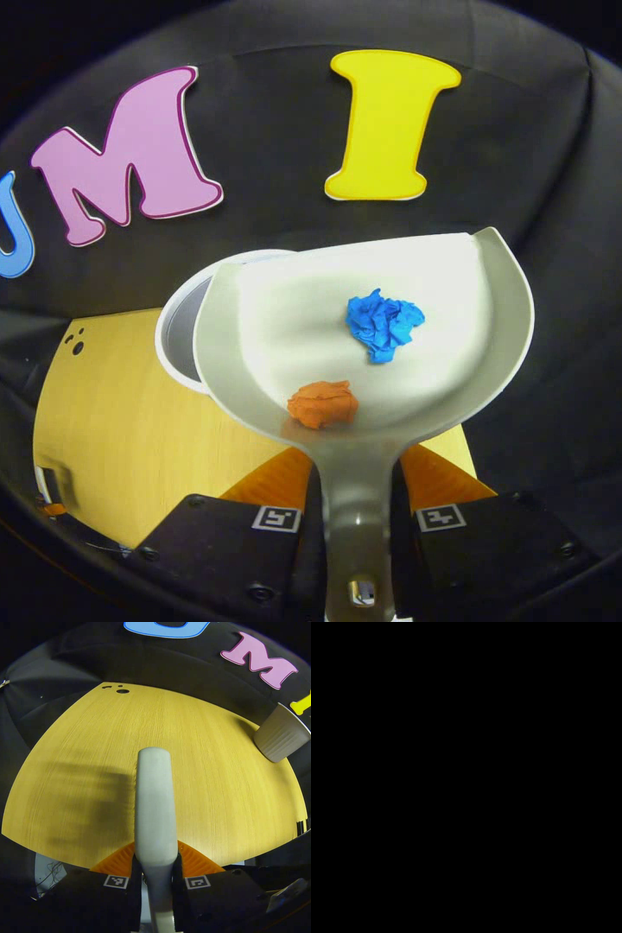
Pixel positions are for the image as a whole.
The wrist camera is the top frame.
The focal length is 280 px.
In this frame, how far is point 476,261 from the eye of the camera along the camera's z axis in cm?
15.2

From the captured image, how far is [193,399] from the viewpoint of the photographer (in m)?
0.488

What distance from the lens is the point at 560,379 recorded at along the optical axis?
0.398 metres

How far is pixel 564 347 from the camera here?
0.389 metres

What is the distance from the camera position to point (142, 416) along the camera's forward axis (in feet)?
1.532

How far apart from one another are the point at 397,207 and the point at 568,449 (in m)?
0.688

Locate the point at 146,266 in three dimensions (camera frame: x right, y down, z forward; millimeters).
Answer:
(-356, -107, 507)

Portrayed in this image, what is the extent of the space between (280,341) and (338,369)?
0.043m

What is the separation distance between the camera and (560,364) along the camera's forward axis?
40.1cm

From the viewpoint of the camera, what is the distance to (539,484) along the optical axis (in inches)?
14.47

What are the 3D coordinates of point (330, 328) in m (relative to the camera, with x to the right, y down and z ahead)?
(0.012, 0.012, 0.170)

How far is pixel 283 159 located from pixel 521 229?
46.9 cm

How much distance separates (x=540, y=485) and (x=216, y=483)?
74.0 cm

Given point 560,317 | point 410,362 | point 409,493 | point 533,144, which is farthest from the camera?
point 560,317

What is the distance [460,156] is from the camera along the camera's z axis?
0.303 metres

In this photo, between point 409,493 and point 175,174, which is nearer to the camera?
point 409,493

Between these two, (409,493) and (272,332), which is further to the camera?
(272,332)
